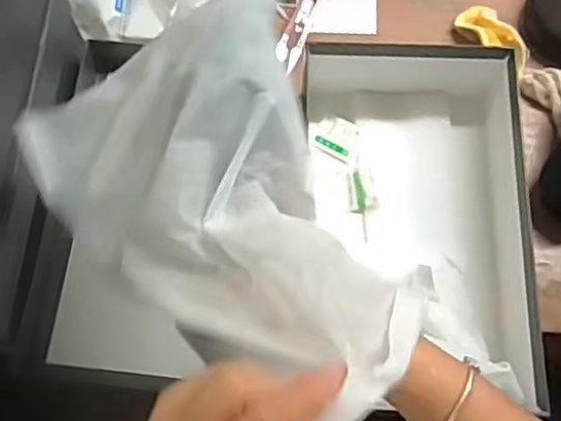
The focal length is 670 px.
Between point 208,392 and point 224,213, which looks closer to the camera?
point 208,392

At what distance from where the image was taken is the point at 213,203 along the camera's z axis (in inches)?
14.76

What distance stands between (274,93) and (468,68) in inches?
11.93

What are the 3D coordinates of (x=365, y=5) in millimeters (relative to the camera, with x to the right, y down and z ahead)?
(84, -204, 662)

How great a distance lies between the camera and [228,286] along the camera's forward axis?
35.5 centimetres

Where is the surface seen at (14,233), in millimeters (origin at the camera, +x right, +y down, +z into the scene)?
(-205, 18, 514)

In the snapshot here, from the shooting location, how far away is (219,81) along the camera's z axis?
369mm

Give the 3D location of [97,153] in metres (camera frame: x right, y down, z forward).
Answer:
(-0.119, -0.037, 0.431)

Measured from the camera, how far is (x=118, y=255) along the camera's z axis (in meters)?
0.388

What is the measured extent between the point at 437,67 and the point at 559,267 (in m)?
0.211

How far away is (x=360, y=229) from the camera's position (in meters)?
0.587

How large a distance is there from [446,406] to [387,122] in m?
0.325

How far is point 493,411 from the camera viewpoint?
0.346 meters

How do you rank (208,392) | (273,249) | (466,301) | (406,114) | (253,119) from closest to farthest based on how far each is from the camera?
(208,392)
(273,249)
(253,119)
(466,301)
(406,114)

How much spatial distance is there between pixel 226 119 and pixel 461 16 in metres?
0.367

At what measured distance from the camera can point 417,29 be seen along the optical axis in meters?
0.659

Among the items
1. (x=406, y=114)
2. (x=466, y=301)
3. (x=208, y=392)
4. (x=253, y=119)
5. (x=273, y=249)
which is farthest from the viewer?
(x=406, y=114)

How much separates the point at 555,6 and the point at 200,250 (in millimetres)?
453

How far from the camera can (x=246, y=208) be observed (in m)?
0.380

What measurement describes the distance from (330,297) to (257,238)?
5.1cm

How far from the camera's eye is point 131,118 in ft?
1.385

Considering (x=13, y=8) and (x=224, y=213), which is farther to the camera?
(x=13, y=8)

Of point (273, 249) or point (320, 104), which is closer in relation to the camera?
point (273, 249)
